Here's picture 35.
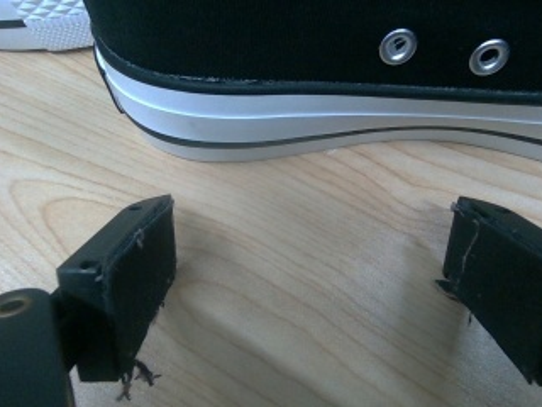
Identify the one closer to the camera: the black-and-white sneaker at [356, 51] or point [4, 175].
the black-and-white sneaker at [356, 51]
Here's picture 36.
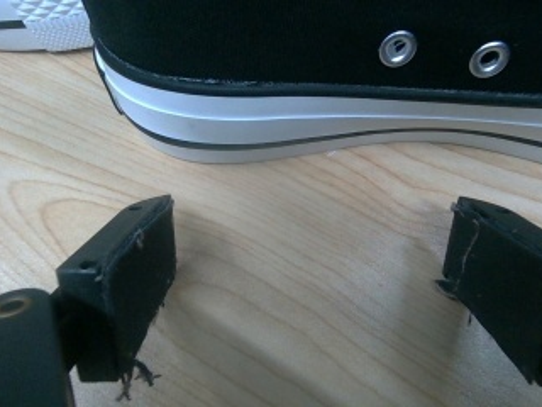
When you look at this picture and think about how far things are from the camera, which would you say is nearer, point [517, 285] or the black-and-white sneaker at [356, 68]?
point [517, 285]
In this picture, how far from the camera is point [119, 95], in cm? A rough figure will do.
about 11 cm
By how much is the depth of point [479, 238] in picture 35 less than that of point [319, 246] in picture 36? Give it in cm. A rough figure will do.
3 cm
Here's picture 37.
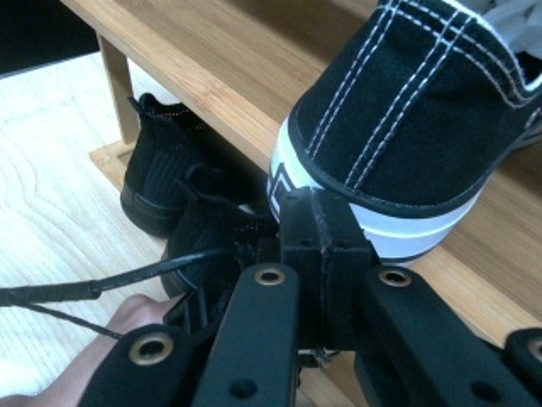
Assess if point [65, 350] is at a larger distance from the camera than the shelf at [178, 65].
yes
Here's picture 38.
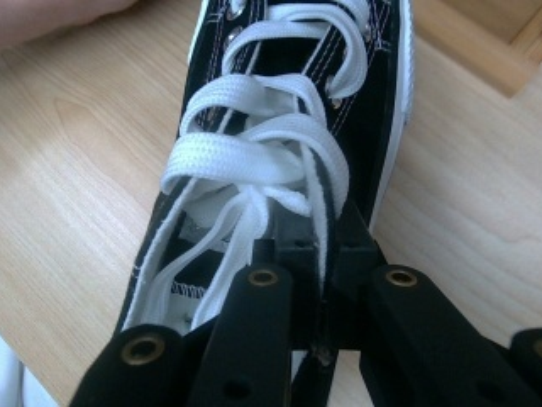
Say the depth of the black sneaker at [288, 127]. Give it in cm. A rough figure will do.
about 10 cm
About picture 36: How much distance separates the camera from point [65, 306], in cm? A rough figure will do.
about 6 cm
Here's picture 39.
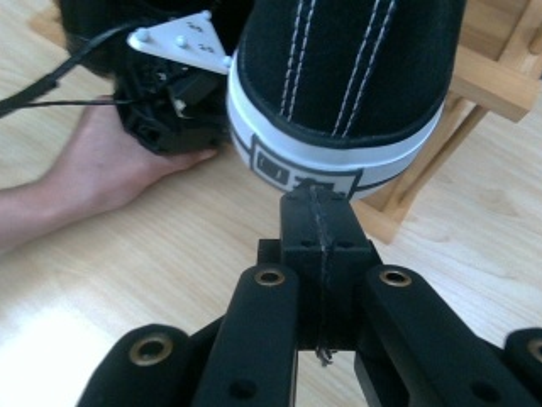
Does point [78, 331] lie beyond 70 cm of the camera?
no
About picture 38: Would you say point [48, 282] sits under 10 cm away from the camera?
no
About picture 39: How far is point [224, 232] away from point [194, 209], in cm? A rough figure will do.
about 4 cm
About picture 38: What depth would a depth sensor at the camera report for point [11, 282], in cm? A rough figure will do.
about 23 cm
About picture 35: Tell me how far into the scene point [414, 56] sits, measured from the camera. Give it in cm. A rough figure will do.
about 9 cm
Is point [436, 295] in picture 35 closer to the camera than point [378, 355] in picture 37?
no
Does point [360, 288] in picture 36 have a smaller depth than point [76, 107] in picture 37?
yes
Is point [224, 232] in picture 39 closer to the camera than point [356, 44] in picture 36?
no
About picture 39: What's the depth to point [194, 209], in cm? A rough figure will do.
about 34 cm
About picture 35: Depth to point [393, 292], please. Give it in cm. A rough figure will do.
about 10 cm
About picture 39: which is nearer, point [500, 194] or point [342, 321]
point [342, 321]
